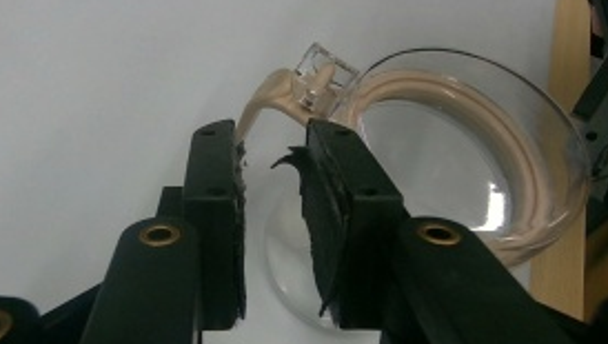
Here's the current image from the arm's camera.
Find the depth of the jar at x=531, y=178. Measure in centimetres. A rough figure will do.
18 centimetres.
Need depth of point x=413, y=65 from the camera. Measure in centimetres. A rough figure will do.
19 centimetres.
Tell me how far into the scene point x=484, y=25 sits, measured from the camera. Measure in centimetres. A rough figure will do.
38 centimetres.
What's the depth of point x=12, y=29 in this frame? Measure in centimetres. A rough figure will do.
25 centimetres.
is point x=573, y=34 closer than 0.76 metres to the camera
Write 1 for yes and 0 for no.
1
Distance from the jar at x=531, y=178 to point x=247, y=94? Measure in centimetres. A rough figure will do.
16 centimetres.
